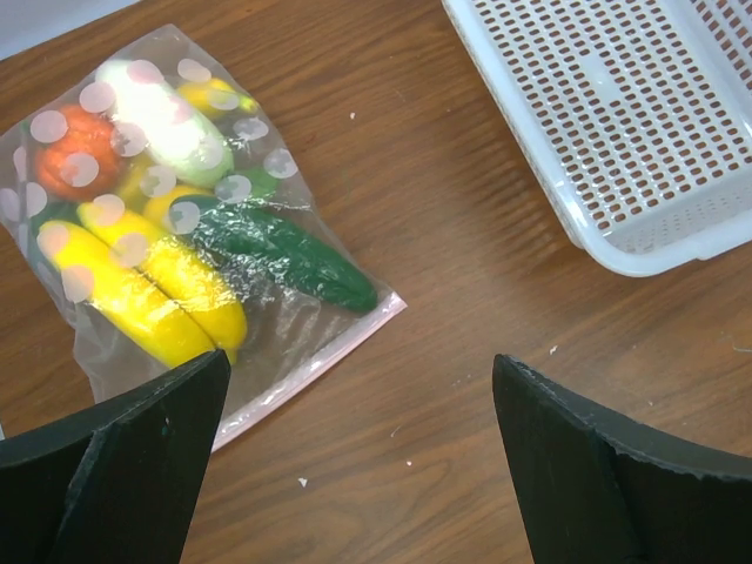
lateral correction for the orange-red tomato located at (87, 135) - left
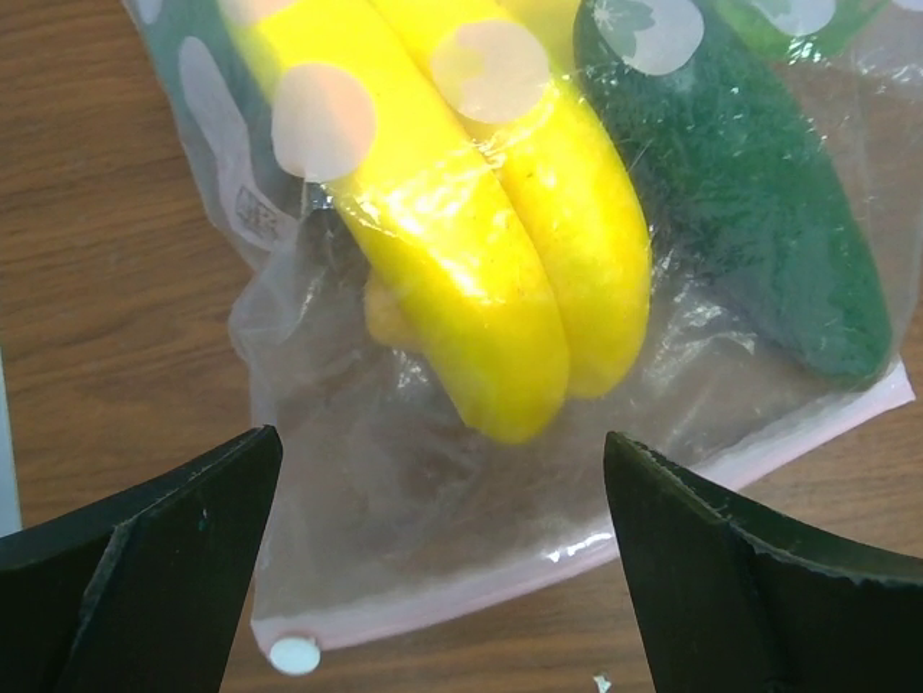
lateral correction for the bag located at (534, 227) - right
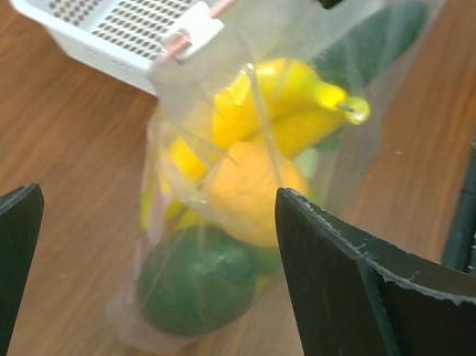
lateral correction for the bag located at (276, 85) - right
